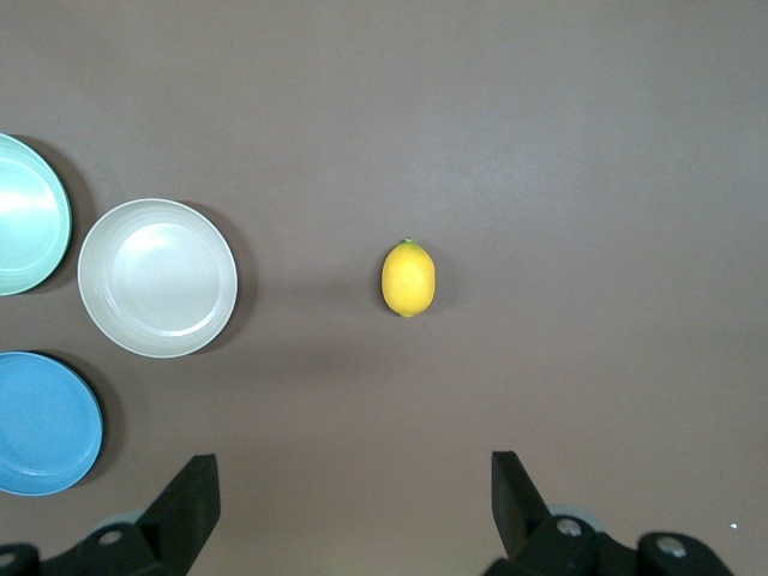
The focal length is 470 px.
Gripper pointing at the lemon with under 30mm of offset from its axis? Answer in JSON.
=> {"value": false}
Given the gripper's current pointing direction, how far ahead of the fingertips is the lemon, in millimetres? Answer in JSON.
=> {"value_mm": 370}
